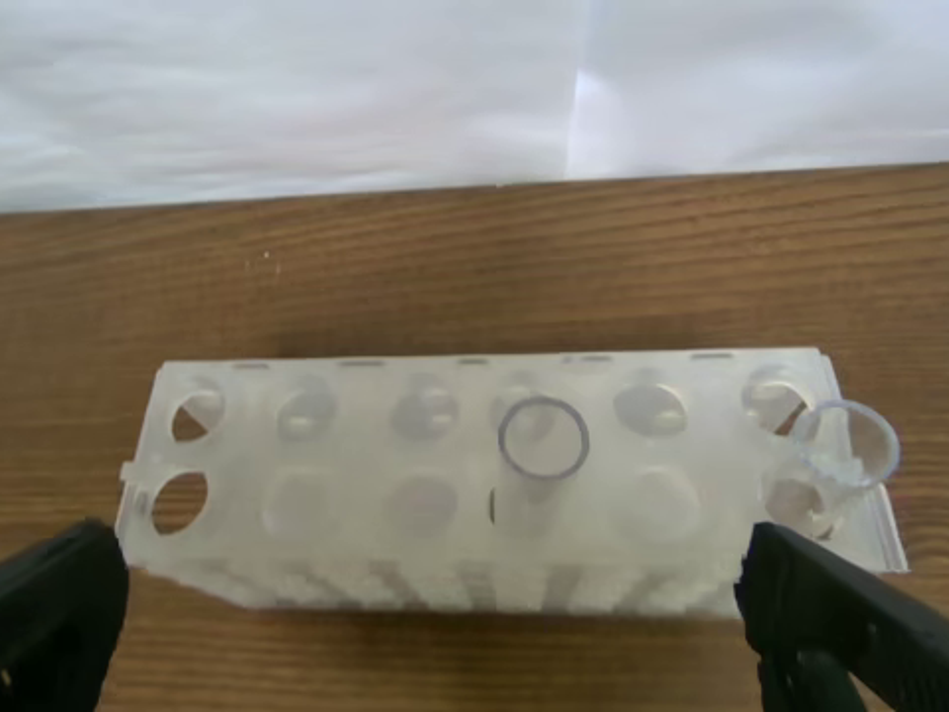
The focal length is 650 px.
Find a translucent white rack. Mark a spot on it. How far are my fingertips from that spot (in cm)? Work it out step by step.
Where the fingertips would meet: at (436, 554), depth ≈ 9.8 cm
Translucent white rack: at (447, 483), depth ≈ 15.9 cm
Ahead = object depth - fingertip depth = 15.9 - 9.8 = 6.1 cm
Right of the fingertips ≈ 0.3 cm
Down from the fingertips ≈ 0.1 cm
Straight-line distance = √(ahead² + right² + down²) = √(6.1² + 0.3² + 0.1²) = 6.1 cm
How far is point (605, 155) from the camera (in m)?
0.299
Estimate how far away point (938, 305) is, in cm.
26.2
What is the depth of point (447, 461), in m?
0.160
